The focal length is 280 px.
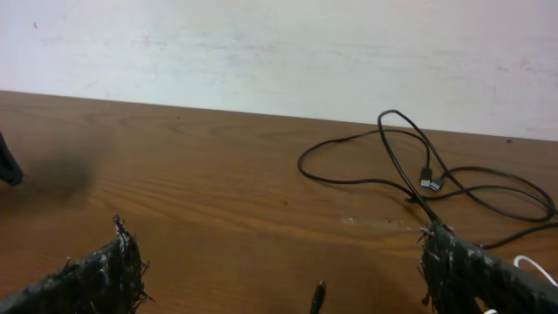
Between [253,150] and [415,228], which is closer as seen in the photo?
[415,228]

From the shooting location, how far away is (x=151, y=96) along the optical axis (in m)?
0.67

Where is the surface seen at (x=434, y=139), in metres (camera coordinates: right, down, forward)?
(0.305, -0.031, 0.543)

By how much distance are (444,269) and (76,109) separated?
78.0 centimetres

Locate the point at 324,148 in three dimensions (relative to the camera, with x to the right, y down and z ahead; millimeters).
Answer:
(87, -13, 509)

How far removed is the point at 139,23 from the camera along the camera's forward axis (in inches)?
23.06

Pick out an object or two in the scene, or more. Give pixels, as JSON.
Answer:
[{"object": "cables", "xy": [425, 181]}]

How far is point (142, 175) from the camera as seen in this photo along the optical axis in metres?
0.43

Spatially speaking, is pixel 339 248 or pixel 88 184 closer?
pixel 339 248

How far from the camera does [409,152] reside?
1.643 ft

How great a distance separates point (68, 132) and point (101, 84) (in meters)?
0.18

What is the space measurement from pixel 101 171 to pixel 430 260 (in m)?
0.47

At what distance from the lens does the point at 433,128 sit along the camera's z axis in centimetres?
58.5

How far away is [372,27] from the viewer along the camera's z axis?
0.52 metres

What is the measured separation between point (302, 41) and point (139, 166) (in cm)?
37.3

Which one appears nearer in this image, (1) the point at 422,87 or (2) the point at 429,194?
(2) the point at 429,194

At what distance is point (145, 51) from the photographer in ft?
2.01

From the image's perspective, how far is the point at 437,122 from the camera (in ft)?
1.90
